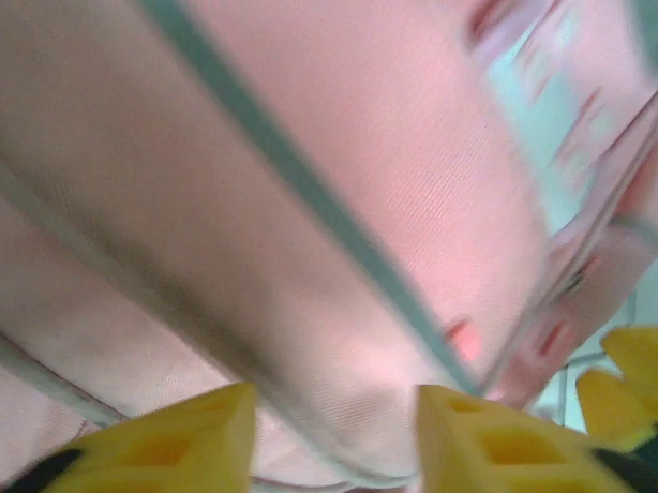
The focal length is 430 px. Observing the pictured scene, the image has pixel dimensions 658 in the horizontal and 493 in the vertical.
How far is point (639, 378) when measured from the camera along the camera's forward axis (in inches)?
8.61

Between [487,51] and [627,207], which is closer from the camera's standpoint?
[487,51]

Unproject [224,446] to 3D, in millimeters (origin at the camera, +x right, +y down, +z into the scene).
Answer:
(-17, 32, 68)

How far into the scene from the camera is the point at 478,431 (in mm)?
71

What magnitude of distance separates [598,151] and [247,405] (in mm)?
230

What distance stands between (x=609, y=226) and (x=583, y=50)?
0.102 meters

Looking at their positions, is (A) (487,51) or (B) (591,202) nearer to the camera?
(A) (487,51)

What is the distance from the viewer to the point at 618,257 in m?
0.249

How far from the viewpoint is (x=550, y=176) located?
0.206m

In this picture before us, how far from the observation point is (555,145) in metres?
0.207

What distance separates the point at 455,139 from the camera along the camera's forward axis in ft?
0.556

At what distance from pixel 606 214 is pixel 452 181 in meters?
0.126

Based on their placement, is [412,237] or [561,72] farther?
[561,72]

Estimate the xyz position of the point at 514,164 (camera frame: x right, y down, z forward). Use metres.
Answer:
(0.083, -0.037, 0.190)

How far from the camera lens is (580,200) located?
0.221m

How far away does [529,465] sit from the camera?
0.201 feet

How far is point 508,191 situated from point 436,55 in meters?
0.067
